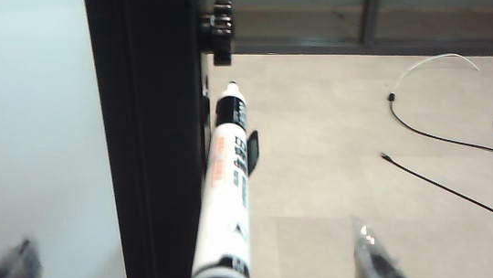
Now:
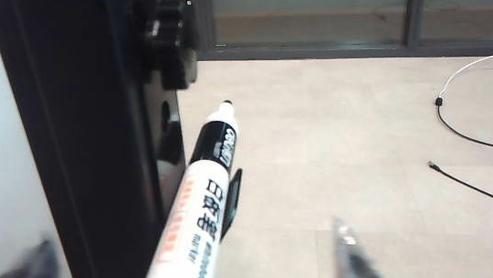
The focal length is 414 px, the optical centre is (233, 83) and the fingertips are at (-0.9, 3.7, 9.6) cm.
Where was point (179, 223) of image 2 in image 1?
[221, 163]
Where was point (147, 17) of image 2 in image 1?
[203, 12]
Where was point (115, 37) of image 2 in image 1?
[192, 26]
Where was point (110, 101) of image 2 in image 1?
[182, 71]
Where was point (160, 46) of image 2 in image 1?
[218, 33]
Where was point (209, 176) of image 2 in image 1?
[235, 134]
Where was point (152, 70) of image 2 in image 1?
[201, 52]
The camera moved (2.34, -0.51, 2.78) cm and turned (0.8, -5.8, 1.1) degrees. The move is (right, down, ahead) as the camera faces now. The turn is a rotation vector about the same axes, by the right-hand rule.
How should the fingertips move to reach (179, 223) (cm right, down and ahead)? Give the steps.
In image 1: (221, 163)
Lens distortion: small
Corrected for the turn = (221, 163) rotated by (-0.8, 5.8, -1.1) degrees = (265, 169)
Disparity in x = 265 - 179 = 86 px
Pixels from centre = 265 - 233 = 32 px
Depth = (focal length × move right - pixels from centre × move ahead) / disparity = (414 × 2.34 - 32 × 2.78) / 86 = (968.76 - 88.96) / 86 = 879.8 / 86 = 10.2 cm
Right of the camera = (x - centre x) × depth / focal length = (179 - 233) × 10.2 / 414 = -1.3 cm
Down from the camera = (y - centre y) × depth / focal length = (223 - 83) × 10.2 / 414 = 3.4 cm
Offset = (right, down, depth) - fingertips = (-1.3, 3.4, 10.2) - (-0.9, 3.7, 9.6) = (-0.4, -0.3, 0.6) cm
If I closed now, would that point be between the fingertips? maybe
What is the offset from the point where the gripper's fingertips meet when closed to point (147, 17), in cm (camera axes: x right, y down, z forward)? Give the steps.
In image 1: (203, 12)
Lens distortion: small
Corrected for the turn = (203, 12) rotated by (-0.8, 5.8, -1.1) degrees = (244, 18)
Disparity in x = 244 - 147 = 97 px
Pixels from centre = 244 - 233 = 11 px
Depth = (focal length × move right - pixels from centre × move ahead) / disparity = (414 × 2.34 - 11 × 2.78) / 97 = (968.76 - 30.58) / 97 = 938.18 / 97 = 9.7 cm
Right of the camera = (x - centre x) × depth / focal length = (147 - 233) × 9.7 / 414 = -2.0 cm
Down from the camera = (y - centre y) × depth / focal length = (17 - 83) × 9.7 / 414 = -1.5 cm
Offset = (right, down, depth) - fingertips = (-2.0, -1.5, 9.7) - (-0.9, 3.7, 9.6) = (-1.1, -5.2, 0.1) cm
If I closed now, would that point be between the fingertips? no
